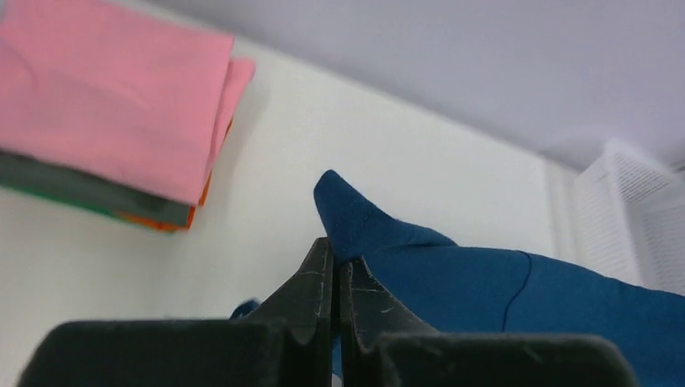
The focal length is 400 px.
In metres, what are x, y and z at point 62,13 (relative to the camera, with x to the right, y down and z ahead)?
(-0.282, -0.182, 0.398)

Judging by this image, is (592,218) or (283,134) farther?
(592,218)

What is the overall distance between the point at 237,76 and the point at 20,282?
0.298m

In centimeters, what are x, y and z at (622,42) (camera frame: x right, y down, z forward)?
(39.6, -21.5, 57.3)

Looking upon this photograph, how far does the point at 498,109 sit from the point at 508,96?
0.033 meters

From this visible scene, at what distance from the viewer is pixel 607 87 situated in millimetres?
649

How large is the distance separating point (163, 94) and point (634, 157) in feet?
2.651

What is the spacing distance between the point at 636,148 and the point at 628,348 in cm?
70.8

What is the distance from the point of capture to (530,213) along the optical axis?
715 millimetres

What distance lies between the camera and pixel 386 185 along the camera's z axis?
0.599 m

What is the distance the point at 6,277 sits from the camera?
1.187 feet

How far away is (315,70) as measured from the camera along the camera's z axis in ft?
2.087

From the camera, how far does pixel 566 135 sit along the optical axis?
2.493ft

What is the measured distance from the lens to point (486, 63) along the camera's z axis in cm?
62.4

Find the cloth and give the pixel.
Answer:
(493, 292)

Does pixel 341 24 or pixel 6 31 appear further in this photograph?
pixel 341 24

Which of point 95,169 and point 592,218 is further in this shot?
point 592,218

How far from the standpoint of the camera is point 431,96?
69.3 cm
